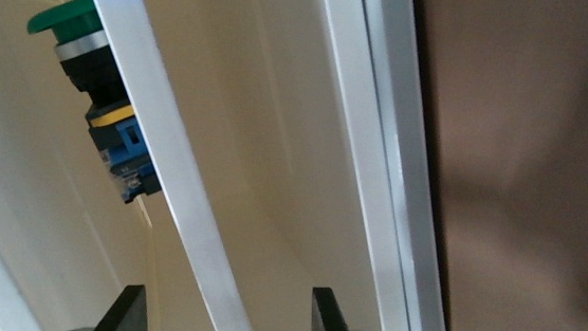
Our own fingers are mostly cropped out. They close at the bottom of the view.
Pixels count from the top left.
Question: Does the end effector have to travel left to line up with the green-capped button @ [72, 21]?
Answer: yes

